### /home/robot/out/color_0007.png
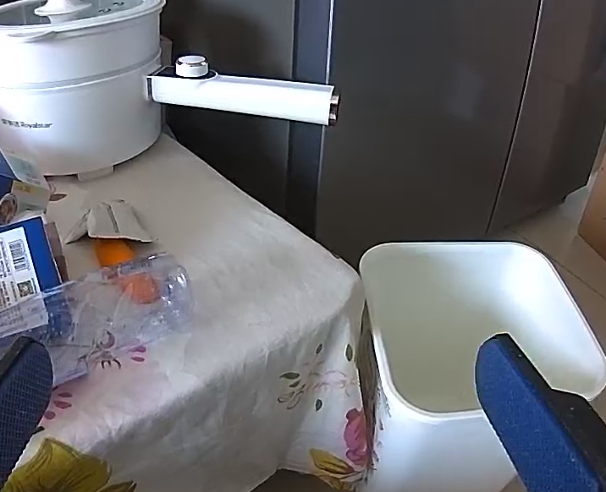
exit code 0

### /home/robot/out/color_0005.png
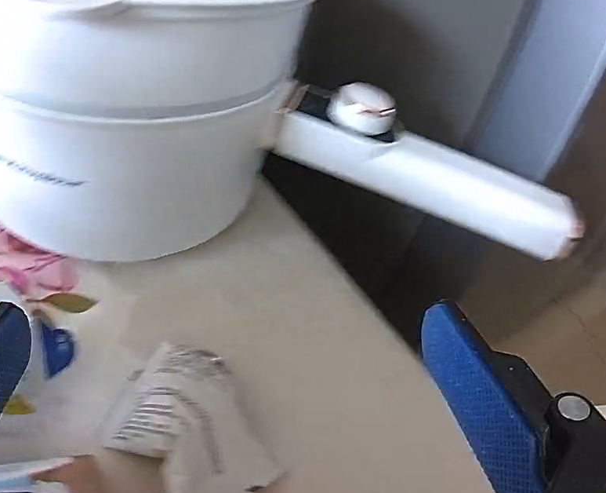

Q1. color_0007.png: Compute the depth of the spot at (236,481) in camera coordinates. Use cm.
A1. 45.4

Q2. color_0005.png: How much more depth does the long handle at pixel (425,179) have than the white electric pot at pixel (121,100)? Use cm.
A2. 8.2

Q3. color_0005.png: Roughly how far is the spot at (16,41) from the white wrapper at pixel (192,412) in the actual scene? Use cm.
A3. 18.7

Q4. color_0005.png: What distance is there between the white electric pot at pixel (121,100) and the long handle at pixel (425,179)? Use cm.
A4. 17.9

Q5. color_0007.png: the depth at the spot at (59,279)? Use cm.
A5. 36.1

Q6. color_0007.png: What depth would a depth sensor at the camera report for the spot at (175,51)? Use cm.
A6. 94.6

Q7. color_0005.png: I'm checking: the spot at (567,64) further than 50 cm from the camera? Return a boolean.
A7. False

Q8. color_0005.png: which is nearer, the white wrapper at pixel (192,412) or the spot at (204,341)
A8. white wrapper at pixel (192,412)

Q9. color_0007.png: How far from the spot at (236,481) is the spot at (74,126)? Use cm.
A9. 39.5

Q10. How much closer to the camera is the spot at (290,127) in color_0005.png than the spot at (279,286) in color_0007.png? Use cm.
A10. 15.4

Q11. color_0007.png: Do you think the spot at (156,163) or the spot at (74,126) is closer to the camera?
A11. spot at (74,126)

